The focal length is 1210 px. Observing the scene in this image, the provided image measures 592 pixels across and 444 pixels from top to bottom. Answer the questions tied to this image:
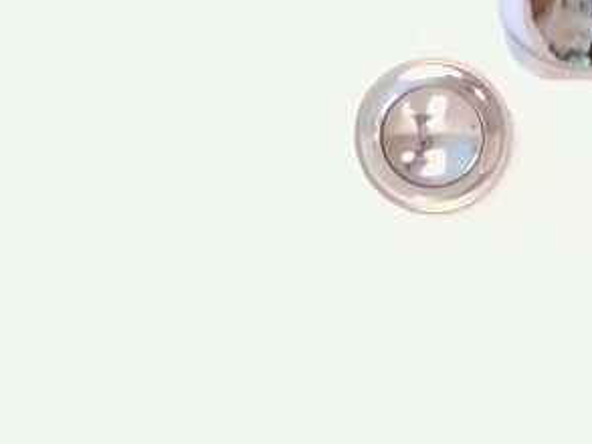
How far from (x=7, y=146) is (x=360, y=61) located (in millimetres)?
140

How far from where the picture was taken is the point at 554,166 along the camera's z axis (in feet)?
1.527

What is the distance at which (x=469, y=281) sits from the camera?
0.463 m

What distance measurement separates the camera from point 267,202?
46.4 centimetres

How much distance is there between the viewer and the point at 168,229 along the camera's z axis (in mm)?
463

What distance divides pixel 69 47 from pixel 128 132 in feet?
0.131

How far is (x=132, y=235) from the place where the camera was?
0.463 meters

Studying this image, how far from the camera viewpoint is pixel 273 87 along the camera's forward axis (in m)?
0.466

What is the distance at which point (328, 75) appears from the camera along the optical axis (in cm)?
46.7

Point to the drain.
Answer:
[435, 134]

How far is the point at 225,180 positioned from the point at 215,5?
0.068 m

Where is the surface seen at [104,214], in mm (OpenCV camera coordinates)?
(-74, -3, 463)

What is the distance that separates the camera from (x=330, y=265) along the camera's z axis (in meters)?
0.463

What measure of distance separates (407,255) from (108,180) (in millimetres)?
118

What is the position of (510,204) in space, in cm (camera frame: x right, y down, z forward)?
(8.1, -0.7, 46.5)
